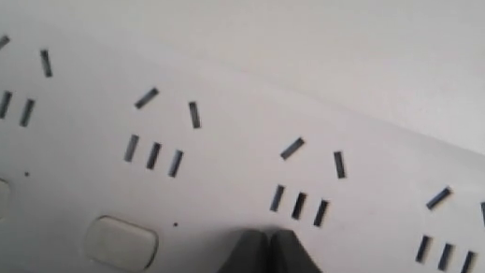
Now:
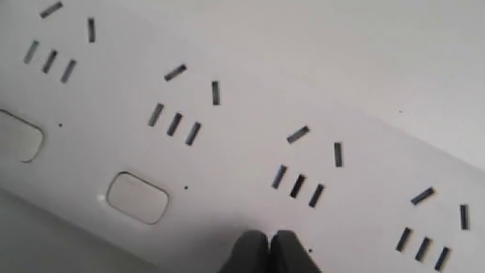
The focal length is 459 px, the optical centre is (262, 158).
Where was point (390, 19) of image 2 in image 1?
[260, 5]
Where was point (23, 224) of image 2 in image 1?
out of view
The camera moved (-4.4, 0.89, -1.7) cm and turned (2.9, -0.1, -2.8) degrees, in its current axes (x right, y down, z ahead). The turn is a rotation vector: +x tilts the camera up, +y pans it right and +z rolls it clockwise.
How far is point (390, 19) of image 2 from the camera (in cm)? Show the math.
In image 1: (260, 5)
Lens distortion: small
Without the rotation = (260, 5) rotated by (-2.9, 0.1, 2.8) degrees = (268, 30)
Shift in x = 268 - 390 = -122 px
Pixels from centre = 268 - 262 = 6 px
Depth = (focal length · move right - pixels from centre · move ahead) / shift = (459 · (-4.4) - 6 · (-1.7)) / (-122) = (-2019.6 - (-10.2)) / (-122) = -2009.4 / (-122) = 16.5 cm
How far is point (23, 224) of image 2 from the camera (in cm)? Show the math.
In image 1: out of view, so can't triangulate
Depth ≈ 15.9 cm
